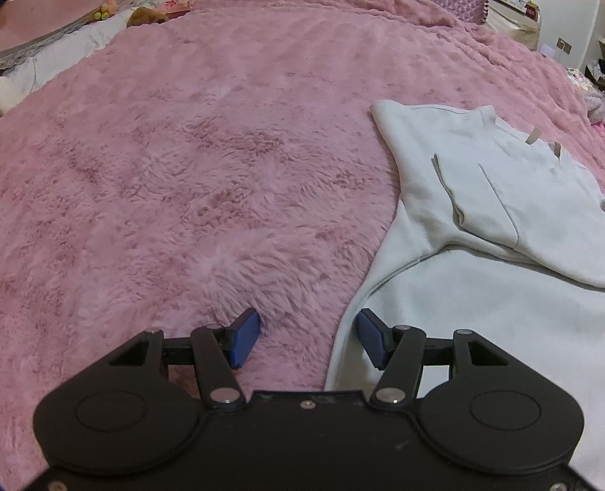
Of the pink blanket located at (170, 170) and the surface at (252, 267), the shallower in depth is the surface at (252, 267).
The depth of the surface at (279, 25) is 0.61 m.
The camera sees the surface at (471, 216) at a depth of 0.19 m.
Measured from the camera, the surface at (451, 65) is 0.52 m away.
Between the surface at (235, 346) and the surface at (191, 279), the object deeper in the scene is the surface at (191, 279).
